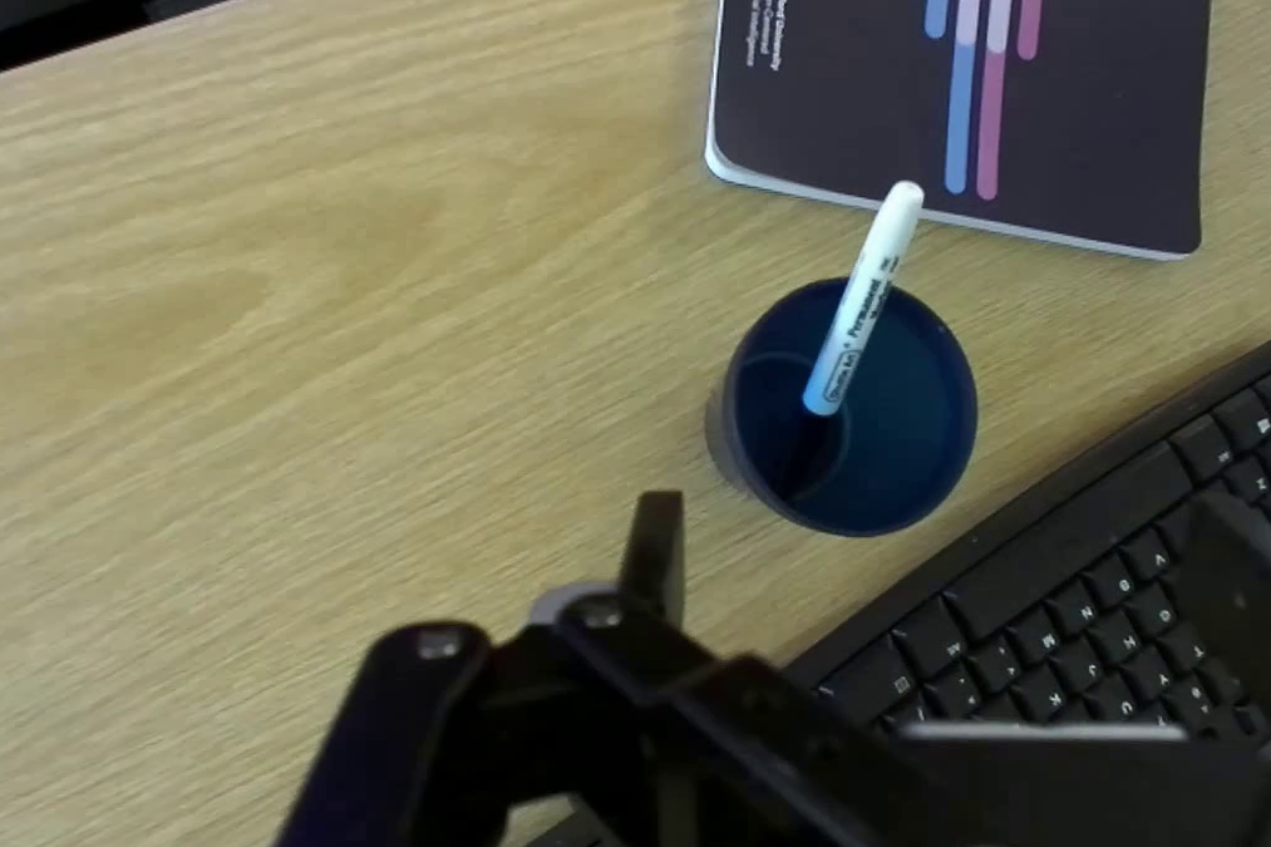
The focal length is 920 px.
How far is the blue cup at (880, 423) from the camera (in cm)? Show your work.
Real size ≈ 7.2 cm
Edge pixels: (738, 348), (964, 468)
Size in the image = √((964 - 738)² + (468 - 348)²) = 256 px
Distance from the camera = focal length × real size / size in the image = 920 × 7.2 / 256 = 25.9 cm
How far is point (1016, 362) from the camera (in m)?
0.375
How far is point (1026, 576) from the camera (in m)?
0.340
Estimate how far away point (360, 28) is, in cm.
31.9
